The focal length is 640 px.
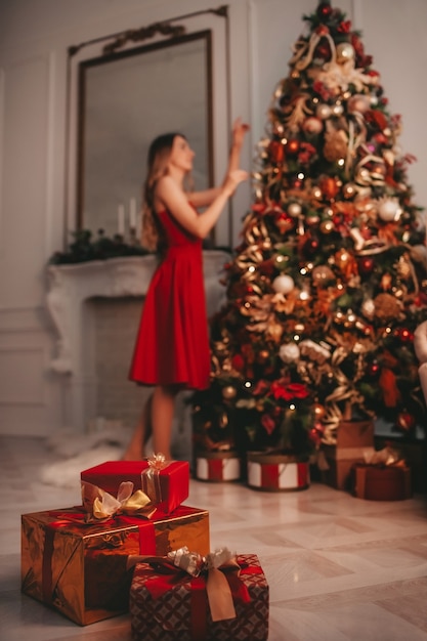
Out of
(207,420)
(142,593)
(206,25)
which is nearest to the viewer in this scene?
(142,593)

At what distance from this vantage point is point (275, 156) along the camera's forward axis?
3.29 meters

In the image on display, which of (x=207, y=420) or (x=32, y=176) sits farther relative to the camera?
(x=32, y=176)

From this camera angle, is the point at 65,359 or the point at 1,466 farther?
the point at 65,359

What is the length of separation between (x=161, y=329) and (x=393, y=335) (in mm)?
1142

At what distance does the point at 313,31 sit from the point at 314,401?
6.43 feet

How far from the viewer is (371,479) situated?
270 centimetres

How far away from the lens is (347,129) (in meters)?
3.22

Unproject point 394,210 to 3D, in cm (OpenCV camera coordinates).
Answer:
(86, -52, 303)

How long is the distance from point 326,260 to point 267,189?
54 centimetres

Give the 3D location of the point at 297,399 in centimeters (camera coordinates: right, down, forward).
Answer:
(39, 37, 295)

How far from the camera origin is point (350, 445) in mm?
2963

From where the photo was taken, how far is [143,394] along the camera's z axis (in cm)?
493

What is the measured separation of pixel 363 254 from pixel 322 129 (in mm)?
723

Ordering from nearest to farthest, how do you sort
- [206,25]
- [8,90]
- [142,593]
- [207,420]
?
1. [142,593]
2. [207,420]
3. [206,25]
4. [8,90]

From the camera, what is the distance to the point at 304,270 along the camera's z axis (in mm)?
3078

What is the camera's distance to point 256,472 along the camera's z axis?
2953 mm

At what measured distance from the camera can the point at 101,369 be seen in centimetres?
510

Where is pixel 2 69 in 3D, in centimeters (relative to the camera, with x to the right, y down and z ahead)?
(-192, -228, 577)

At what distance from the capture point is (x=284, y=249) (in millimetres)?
3109

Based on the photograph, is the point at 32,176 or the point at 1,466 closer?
the point at 1,466

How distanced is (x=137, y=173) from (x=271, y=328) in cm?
244

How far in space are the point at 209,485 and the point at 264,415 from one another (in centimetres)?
44
